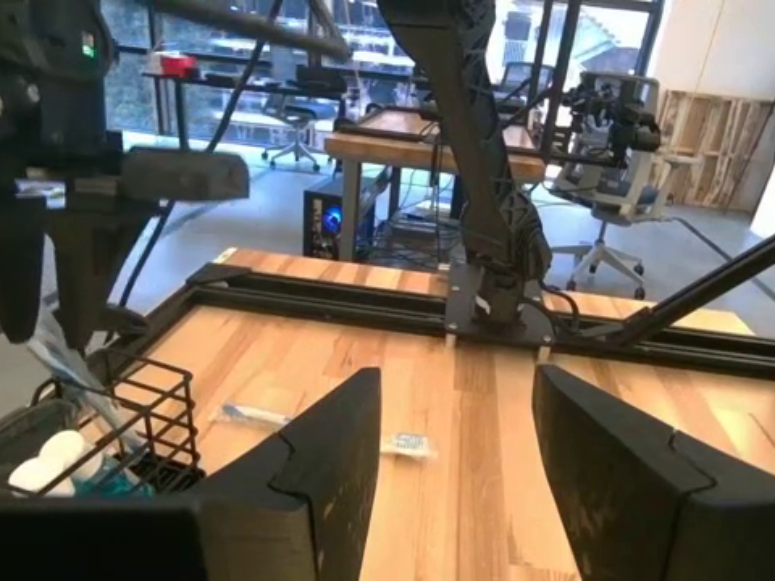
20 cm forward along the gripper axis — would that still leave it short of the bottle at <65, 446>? No.
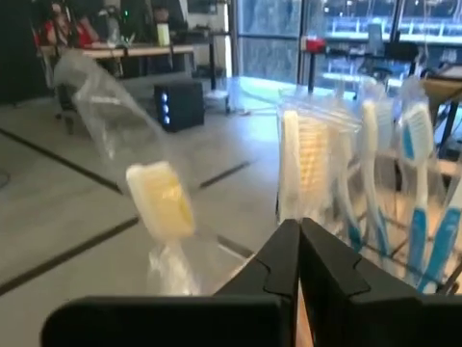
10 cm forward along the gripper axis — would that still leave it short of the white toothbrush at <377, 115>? No.
